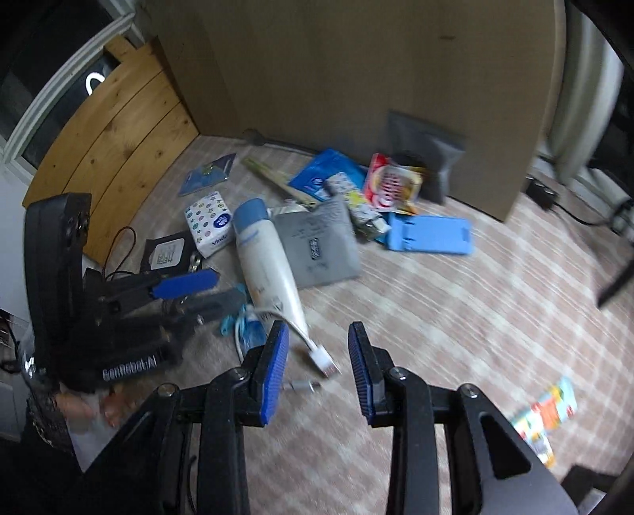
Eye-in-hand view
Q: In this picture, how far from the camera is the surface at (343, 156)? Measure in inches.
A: 10.1 in.
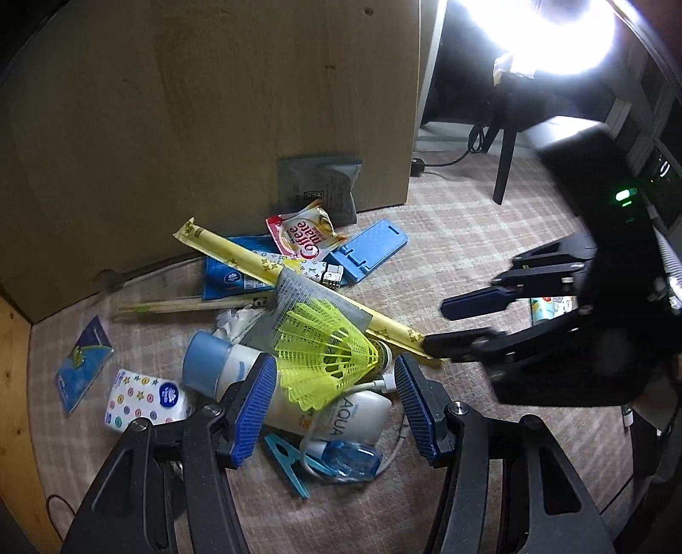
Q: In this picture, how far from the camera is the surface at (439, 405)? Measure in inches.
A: 3.1 in.
